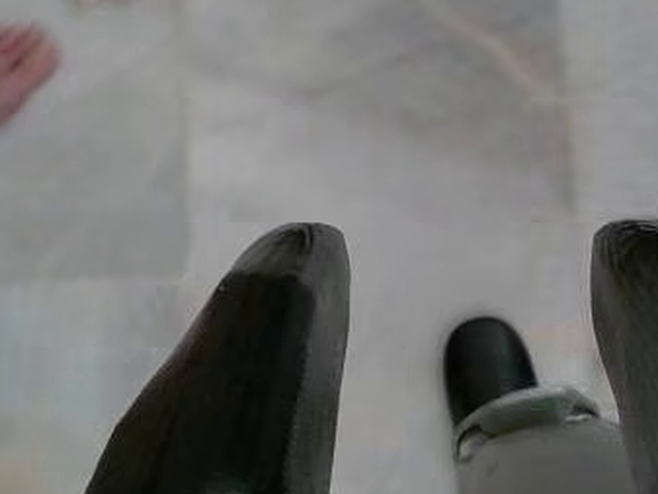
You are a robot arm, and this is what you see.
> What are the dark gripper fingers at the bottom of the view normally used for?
Grasping and holding objects
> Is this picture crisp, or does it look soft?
It looks soft and blurry, with little fine detail.
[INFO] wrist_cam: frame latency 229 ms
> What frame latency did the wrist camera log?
The log gives a frame latency of 229 ms.
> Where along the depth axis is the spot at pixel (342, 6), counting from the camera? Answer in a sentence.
From the lens, the spot at pixel (342, 6) is about 26.5 inches away.
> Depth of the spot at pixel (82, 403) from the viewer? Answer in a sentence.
The camera's distance to the spot at pixel (82, 403) comes out to 27.9 inches.
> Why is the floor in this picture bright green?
The floor isn't green; it is a pale greyish white.
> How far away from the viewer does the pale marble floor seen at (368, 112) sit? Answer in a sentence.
The camera's distance to the pale marble floor seen at (368, 112) comes out to 26.1 inches.
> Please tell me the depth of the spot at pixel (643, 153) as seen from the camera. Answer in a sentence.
Relative to the camera, the spot at pixel (643, 153) sits at a depth of 24.3 inches.
